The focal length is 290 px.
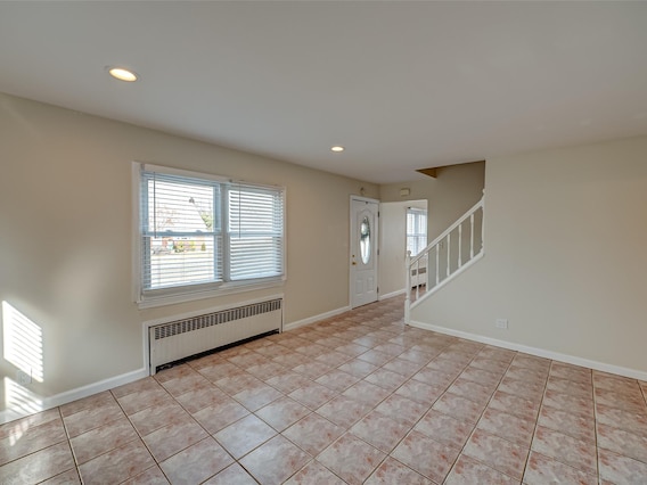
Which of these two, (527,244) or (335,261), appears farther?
(335,261)

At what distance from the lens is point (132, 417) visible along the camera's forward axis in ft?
7.76

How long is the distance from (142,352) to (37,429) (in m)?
0.89

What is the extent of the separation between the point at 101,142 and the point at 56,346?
5.98 feet

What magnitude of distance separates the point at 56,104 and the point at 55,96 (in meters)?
0.20

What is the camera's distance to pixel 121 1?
1.33 m

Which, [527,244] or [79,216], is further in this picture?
[527,244]

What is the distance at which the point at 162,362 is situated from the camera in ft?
10.3

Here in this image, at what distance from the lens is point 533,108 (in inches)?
92.4

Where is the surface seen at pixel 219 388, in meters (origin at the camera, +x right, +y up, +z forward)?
(-0.98, -1.38, 2.79)

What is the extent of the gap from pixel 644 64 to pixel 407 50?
4.75ft

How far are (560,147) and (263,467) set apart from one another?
4.26 m

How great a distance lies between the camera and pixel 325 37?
154 centimetres

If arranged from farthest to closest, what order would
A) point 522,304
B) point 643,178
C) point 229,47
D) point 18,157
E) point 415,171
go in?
1. point 415,171
2. point 522,304
3. point 643,178
4. point 18,157
5. point 229,47

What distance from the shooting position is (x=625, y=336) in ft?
9.93

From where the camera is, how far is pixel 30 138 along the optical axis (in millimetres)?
2382

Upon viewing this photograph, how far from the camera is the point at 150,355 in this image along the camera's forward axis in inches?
120

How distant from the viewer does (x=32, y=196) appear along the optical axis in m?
2.40

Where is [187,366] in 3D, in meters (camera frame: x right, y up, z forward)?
(-1.50, -1.37, 3.27)

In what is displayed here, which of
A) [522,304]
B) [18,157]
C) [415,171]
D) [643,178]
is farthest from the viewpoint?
[415,171]

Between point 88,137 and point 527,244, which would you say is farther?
point 527,244

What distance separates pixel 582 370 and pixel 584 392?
1.91ft

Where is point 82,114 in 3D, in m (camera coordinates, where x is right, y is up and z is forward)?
(-2.12, 1.13, 2.62)
